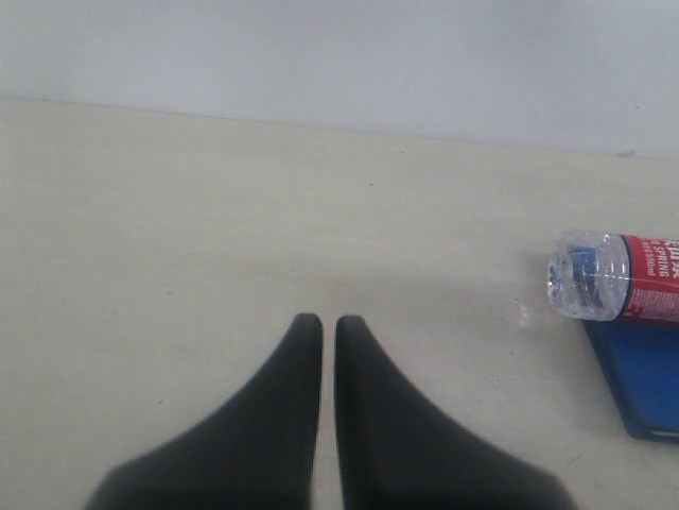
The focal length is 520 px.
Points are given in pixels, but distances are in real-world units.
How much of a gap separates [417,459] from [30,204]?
1.654 ft

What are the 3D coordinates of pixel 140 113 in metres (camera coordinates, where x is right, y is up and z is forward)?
(-0.249, 0.149, 0.665)

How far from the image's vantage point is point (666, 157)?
69.1cm

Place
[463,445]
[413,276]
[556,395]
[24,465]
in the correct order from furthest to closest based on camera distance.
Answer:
[413,276] → [556,395] → [24,465] → [463,445]

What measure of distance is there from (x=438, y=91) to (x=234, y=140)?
0.25 m

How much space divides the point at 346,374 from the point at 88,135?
1.960 feet

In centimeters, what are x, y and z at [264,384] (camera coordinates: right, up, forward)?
(-1.2, -2.4, 8.3)

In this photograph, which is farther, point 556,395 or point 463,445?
point 556,395

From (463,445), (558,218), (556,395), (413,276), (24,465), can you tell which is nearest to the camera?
(463,445)

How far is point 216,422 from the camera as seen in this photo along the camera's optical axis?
0.07m

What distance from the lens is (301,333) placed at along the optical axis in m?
0.10

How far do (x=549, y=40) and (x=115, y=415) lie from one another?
0.57m

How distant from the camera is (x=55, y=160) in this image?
0.54 meters

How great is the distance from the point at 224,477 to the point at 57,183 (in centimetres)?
52.6

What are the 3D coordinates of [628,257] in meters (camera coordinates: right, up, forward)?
(0.196, -0.018, 0.355)

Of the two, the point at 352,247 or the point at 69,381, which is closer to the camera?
the point at 69,381

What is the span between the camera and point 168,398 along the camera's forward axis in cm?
31.5

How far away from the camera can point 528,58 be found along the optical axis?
2.013 feet

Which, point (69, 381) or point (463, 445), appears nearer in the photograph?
point (463, 445)

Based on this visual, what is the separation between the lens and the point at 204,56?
61.8 cm

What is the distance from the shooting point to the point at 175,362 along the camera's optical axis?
33.8 centimetres

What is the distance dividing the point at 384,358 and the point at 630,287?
1.028ft

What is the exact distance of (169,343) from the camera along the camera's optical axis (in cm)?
35.1
